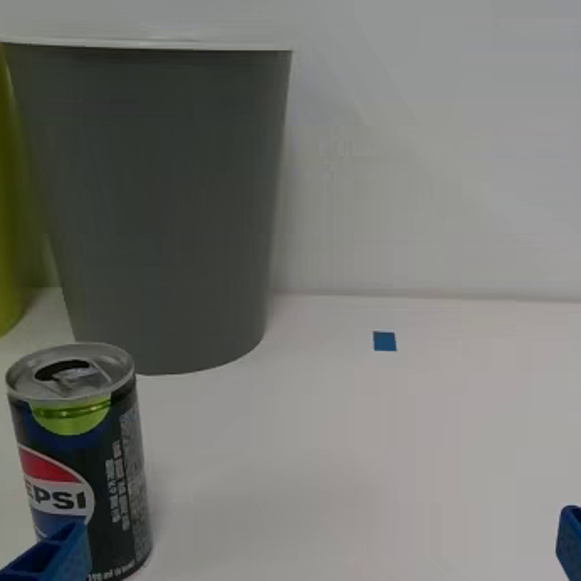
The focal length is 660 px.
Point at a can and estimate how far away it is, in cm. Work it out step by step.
Location: (83, 464)
Edges: (24, 473), (143, 461)
Size in pixels = √((143 − 24)² + (473 − 461)²) = 120 px
Physical size ≈ 4.9 cm
Depth = focal length × physical size ÷ size in pixels = 660 × 4.9 ÷ 120 = 27.0 cm
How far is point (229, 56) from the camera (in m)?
0.394
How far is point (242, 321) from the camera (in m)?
0.509
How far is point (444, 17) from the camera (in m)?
0.544
